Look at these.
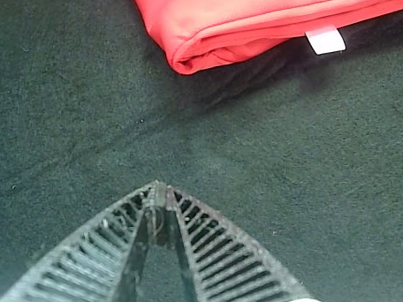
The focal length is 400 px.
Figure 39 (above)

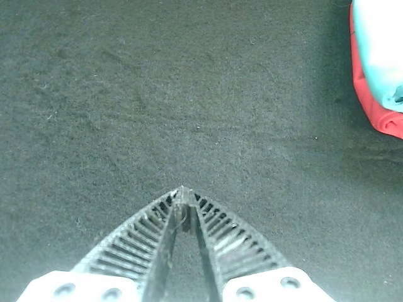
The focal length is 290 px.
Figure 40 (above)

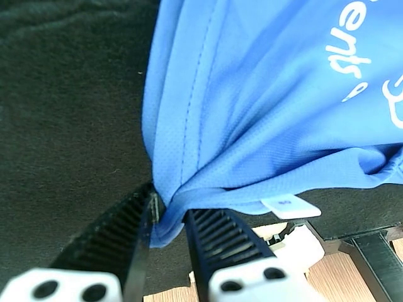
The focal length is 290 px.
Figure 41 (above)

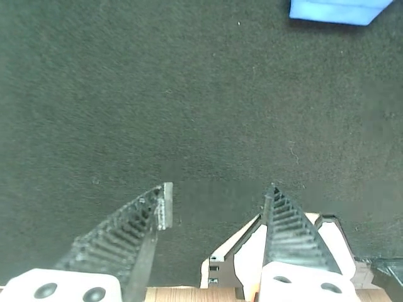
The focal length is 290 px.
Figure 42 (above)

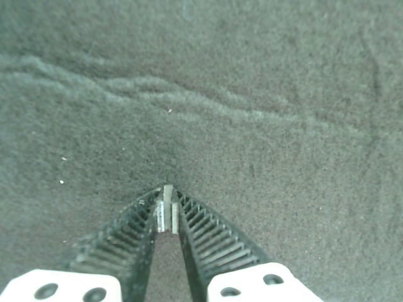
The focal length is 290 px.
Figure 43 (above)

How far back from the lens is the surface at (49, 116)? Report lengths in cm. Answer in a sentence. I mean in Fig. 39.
Looking through the camera, the surface at (49, 116) is about 21.9 centimetres away.

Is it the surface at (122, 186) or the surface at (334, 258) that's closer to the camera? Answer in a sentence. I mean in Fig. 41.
In the depth comparison of the surface at (122, 186) and the surface at (334, 258), the closer one is the surface at (122, 186).

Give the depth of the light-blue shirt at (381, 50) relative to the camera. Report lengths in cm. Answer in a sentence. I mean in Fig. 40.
Relative to the camera, the light-blue shirt at (381, 50) sits at a depth of 17.9 centimetres.

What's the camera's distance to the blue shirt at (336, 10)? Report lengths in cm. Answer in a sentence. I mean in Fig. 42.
From the lens, the blue shirt at (336, 10) is about 19.1 centimetres away.

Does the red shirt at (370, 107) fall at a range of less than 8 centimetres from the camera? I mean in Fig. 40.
No.

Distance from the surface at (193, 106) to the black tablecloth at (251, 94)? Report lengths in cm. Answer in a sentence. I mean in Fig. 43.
From the black tablecloth at (251, 94) to the surface at (193, 106) it is 3.1 centimetres.

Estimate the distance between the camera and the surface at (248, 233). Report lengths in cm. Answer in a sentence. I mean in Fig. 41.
Relative to the camera, the surface at (248, 233) sits at a depth of 9.6 centimetres.

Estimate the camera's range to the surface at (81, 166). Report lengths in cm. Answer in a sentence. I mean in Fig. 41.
The camera sees the surface at (81, 166) at a depth of 17.2 centimetres.

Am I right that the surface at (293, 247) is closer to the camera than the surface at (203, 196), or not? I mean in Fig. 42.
Yes.

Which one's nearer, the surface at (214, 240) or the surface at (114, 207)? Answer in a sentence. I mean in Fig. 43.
The surface at (214, 240) and the surface at (114, 207) differ in depth, and the closer of them is the surface at (214, 240).

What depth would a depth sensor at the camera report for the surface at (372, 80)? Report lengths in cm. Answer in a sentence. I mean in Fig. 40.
Looking through the camera, the surface at (372, 80) is about 17.1 centimetres away.

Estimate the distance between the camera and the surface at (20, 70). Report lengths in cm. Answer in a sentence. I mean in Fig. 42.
The photo places the surface at (20, 70) at a depth of 21.6 centimetres.

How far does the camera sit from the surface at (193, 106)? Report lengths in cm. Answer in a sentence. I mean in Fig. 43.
From the lens, the surface at (193, 106) is about 14.3 centimetres away.

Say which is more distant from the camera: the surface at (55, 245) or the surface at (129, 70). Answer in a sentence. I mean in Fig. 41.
Between the surface at (129, 70) and the surface at (55, 245), the one that lies farther from the camera is the surface at (55, 245).

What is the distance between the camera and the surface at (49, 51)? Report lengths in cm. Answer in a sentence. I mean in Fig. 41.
The surface at (49, 51) is at a depth of 12.8 centimetres.

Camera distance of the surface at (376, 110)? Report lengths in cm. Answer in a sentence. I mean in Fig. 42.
By my estimate, the surface at (376, 110) is 22.5 centimetres from the camera.

